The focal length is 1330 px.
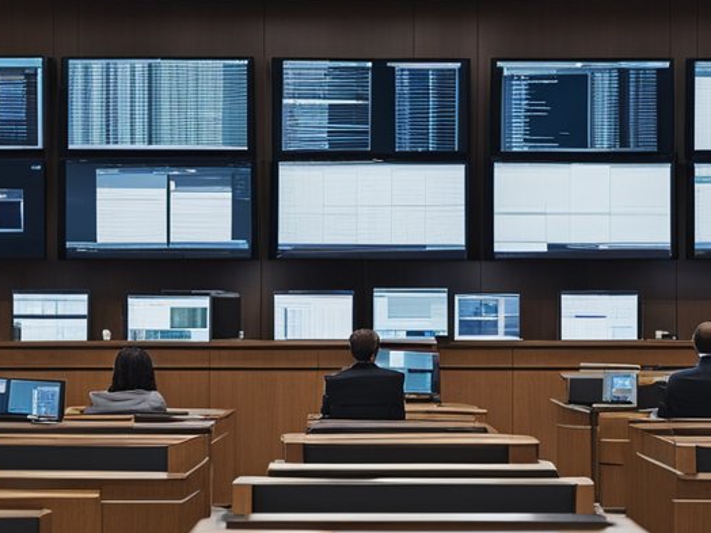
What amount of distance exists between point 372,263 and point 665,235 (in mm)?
2319

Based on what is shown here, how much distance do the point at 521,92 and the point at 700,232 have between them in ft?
5.74

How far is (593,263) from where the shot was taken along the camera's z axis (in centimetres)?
1059

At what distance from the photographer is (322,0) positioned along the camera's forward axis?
429 inches

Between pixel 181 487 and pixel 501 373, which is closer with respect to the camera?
pixel 181 487

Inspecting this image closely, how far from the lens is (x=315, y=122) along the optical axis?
33.9 feet

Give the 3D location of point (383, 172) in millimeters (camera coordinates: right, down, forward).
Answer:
(218, -717, 10315)

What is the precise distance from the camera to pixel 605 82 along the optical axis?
10242mm

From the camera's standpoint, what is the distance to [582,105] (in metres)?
10.2

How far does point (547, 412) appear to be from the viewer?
9.40 m

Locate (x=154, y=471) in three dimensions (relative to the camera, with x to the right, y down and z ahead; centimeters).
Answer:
(-71, 73, 474)

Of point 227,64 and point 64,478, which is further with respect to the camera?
point 227,64

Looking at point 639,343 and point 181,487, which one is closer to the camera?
point 181,487

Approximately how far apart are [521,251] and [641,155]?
1.17 m

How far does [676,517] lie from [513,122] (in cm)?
600

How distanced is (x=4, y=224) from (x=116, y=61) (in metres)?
1.51

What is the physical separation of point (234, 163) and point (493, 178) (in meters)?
2.00

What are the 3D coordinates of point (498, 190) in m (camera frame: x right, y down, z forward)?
(1.11, -0.58, 10.30)

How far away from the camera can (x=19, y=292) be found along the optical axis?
10.6m

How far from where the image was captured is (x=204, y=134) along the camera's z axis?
1033cm

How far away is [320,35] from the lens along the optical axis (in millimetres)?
10847
